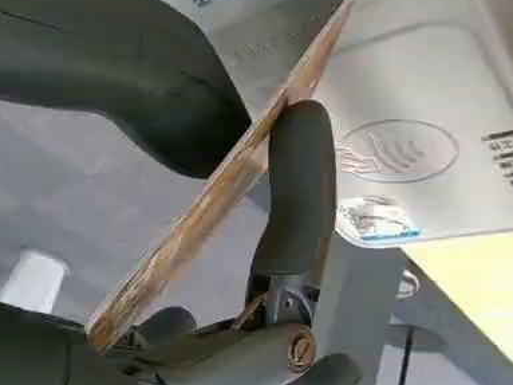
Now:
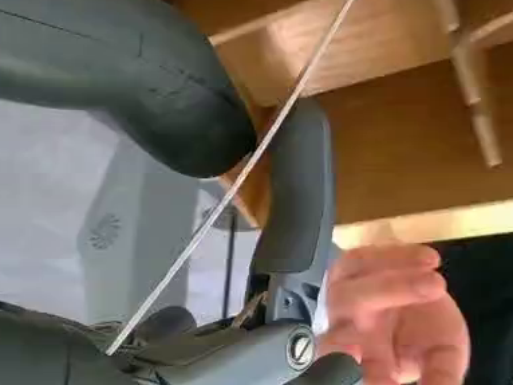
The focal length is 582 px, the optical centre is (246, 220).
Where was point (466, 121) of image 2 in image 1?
out of view
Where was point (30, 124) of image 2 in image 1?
[220, 225]
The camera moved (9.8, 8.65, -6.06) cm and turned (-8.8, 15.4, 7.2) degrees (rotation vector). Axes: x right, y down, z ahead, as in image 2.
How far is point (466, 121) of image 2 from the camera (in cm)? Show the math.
In image 1: out of view, so can't triangulate
Estimated depth: about 20.9 cm
